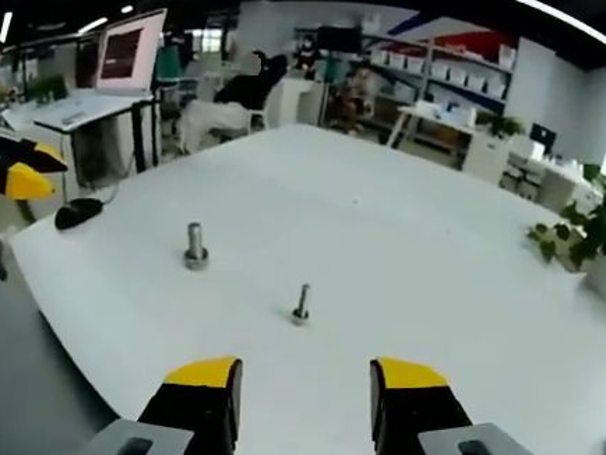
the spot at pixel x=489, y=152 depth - 94.7 in
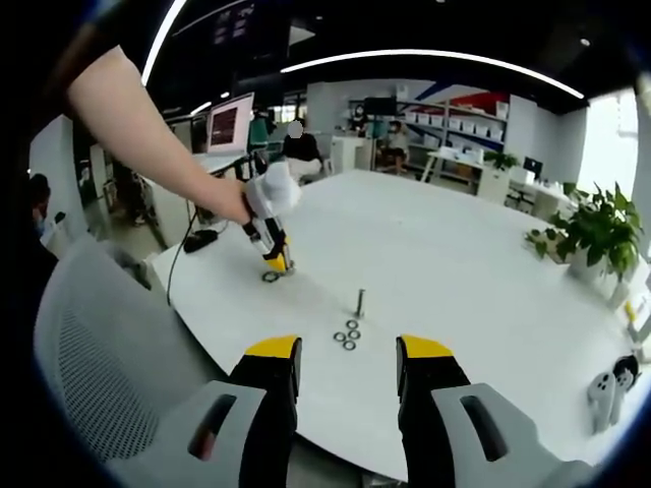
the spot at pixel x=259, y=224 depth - 13.2 in
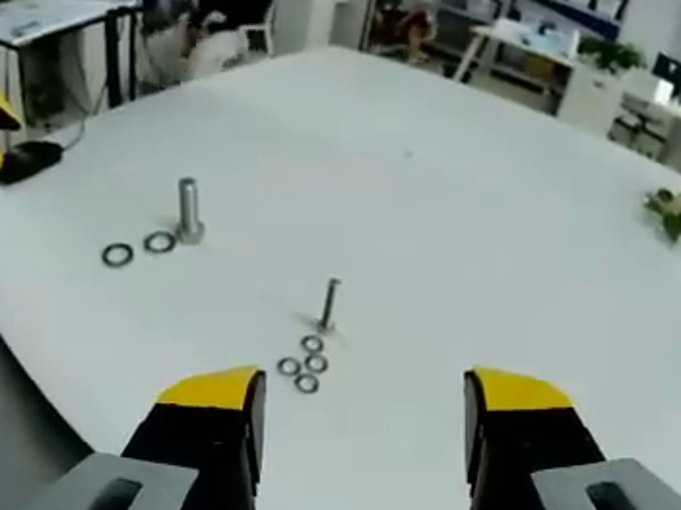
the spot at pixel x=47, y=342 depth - 11.0 in
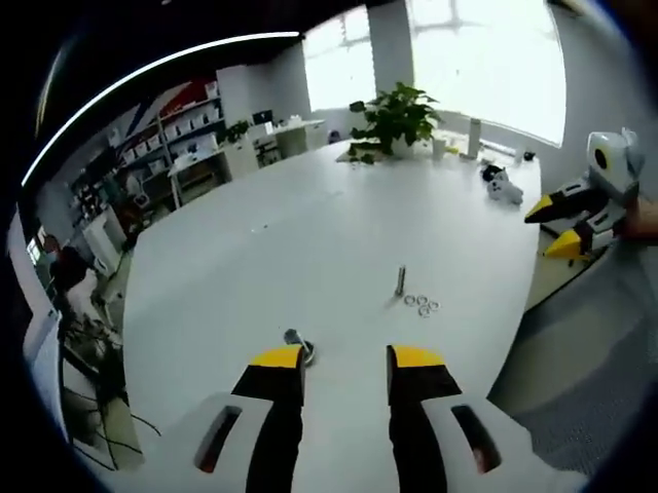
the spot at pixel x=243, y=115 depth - 155.4 in
